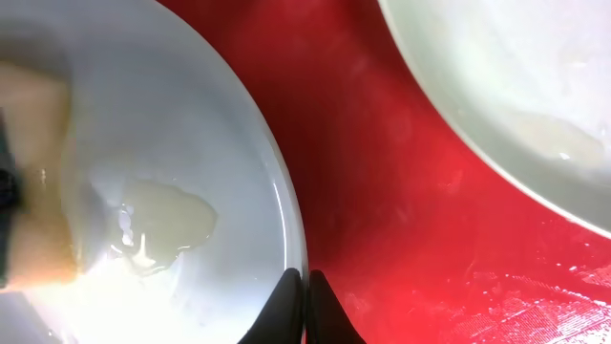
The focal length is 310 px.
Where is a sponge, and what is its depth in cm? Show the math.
Location: (39, 262)
Endpoints: (38, 73), (38, 285)
Size in the image = 285 − 73 = 212 px
Physical size ≈ 9.1 cm
Depth = focal length × physical size / size in the image = 310 × 9.1 / 212 = 13.3 cm
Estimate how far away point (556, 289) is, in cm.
9.2
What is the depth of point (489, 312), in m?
0.098
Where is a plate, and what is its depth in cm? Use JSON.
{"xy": [173, 129], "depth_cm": 11.3}
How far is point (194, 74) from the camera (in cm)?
10.5
